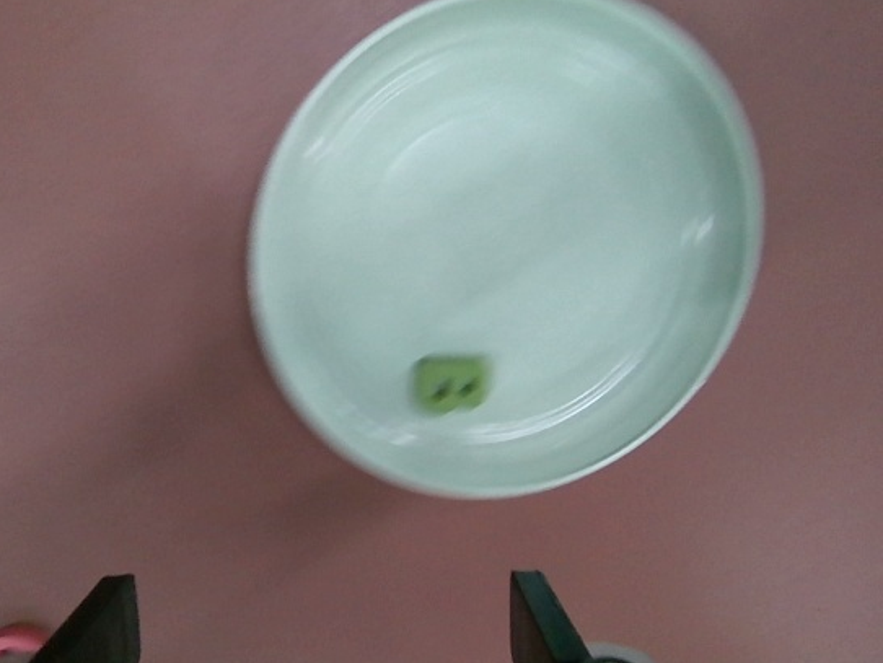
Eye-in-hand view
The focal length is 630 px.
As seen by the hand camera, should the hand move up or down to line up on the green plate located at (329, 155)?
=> Up.
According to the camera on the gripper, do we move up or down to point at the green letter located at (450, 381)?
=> Needs to go up.
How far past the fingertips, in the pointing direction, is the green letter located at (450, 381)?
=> 4.5 inches ahead.
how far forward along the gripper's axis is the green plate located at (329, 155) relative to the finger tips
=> Something like 3.7 inches.
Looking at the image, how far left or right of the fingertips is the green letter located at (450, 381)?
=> Something like 1.9 inches right.
